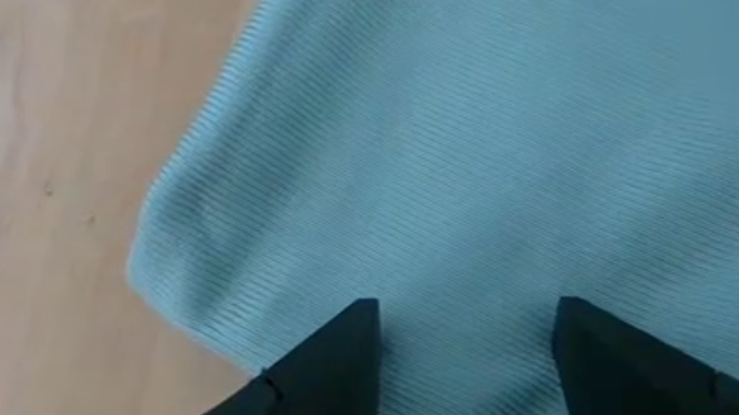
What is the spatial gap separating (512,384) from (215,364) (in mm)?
61

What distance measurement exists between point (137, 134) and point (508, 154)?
3.46 inches

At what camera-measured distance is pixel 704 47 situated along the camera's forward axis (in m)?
0.112

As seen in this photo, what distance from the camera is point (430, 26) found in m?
0.127

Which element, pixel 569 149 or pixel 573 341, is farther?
pixel 569 149

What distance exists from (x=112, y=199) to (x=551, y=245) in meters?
0.100

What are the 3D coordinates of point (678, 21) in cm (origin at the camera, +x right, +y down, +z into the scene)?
(6.1, -3.7, 11.4)

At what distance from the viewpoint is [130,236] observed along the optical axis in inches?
5.52

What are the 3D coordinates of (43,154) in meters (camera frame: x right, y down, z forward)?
(-0.079, -0.013, 0.153)

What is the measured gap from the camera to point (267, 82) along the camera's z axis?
12.6 centimetres

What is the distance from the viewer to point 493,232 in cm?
11.3

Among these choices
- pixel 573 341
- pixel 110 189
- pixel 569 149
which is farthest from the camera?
pixel 110 189

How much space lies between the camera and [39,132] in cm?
15.5

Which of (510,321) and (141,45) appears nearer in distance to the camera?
(510,321)

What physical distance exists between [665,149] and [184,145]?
0.095 meters

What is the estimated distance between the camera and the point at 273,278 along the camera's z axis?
120mm

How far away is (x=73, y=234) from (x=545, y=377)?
0.110 m

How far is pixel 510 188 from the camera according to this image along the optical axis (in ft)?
0.374

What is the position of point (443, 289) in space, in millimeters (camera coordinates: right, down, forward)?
(14, 16, 112)

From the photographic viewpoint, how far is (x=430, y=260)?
11.4cm

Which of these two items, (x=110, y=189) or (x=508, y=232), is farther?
(x=110, y=189)

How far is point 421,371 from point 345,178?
0.134ft

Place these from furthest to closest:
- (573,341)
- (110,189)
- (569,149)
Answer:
(110,189) > (569,149) > (573,341)
